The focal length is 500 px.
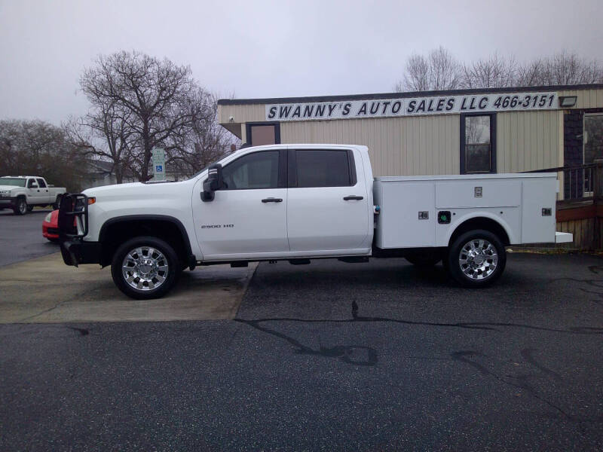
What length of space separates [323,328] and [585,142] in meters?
12.8

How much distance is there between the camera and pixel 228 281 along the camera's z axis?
319 inches

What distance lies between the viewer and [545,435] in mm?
3150

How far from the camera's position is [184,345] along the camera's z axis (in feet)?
16.1

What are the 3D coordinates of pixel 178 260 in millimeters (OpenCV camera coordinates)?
(-1660, 462, 6766)

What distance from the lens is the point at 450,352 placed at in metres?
4.64

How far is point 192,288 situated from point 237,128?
9.20m

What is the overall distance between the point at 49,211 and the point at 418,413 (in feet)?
102

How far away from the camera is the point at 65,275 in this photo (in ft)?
29.2

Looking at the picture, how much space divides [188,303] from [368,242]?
260cm

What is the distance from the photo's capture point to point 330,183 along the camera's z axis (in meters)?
6.96

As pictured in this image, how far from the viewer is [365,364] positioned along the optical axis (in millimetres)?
4379

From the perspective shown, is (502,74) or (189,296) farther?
(502,74)

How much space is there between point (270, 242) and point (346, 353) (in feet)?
8.22

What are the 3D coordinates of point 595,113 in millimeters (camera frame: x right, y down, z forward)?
(8371, -3213, 14320)

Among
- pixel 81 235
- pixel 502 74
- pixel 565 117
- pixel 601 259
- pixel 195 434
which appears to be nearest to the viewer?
pixel 195 434

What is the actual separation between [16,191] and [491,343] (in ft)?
87.5

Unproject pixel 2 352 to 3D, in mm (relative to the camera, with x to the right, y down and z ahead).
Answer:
(-2836, 1198, 4766)

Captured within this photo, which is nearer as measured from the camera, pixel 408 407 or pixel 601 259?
pixel 408 407

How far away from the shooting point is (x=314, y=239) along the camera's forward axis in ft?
22.5

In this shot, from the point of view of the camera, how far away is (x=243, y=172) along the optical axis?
688cm

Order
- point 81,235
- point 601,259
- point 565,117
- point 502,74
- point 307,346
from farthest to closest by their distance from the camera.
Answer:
point 502,74 → point 565,117 → point 601,259 → point 81,235 → point 307,346

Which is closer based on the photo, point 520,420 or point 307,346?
point 520,420
